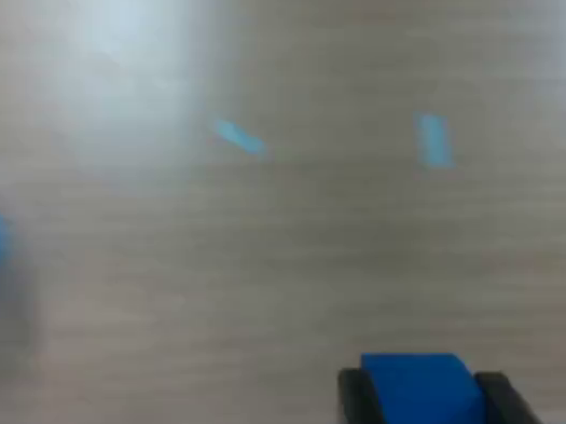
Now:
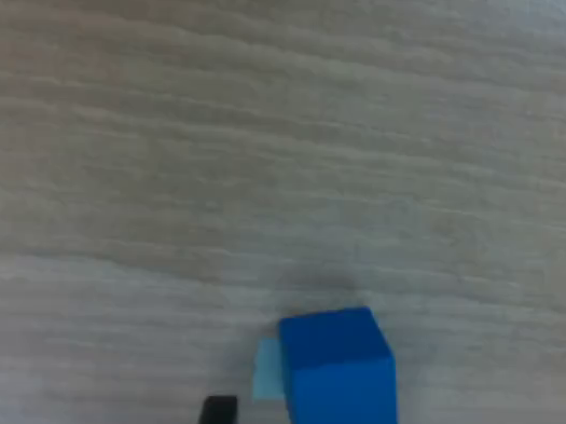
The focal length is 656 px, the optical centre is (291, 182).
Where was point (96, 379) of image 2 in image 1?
out of view
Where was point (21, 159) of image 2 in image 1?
out of view
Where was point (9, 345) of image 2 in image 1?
out of view
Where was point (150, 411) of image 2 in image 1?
out of view
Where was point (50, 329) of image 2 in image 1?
out of view
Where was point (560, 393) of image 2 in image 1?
out of view
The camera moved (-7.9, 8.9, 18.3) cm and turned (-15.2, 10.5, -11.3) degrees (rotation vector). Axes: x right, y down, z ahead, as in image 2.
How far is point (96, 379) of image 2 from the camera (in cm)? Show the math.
In image 1: out of view, so can't triangulate
Depth by eye ≈ 17.5 cm
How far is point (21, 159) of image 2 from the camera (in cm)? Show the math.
In image 1: out of view, so can't triangulate
Depth by eye ≈ 15.4 cm
